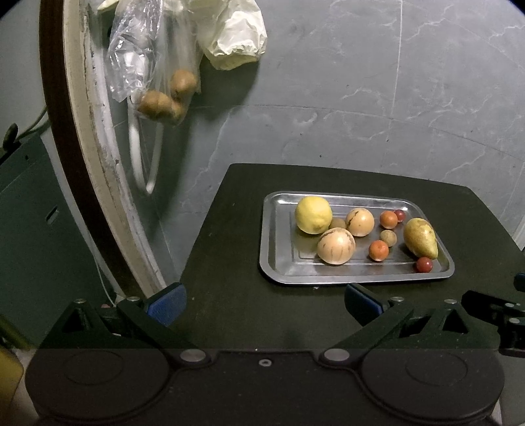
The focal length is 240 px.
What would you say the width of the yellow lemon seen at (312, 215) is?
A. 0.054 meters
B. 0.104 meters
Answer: A.
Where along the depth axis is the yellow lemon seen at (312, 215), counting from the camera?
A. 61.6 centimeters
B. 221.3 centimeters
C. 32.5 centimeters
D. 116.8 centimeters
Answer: C.
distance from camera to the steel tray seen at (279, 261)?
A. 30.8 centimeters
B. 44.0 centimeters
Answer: A.
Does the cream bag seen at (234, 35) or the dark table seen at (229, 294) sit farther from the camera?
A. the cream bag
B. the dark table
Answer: A.
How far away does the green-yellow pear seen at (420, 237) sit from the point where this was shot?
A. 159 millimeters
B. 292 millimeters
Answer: B.
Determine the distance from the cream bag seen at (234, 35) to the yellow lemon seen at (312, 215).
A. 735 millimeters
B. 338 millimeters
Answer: B.
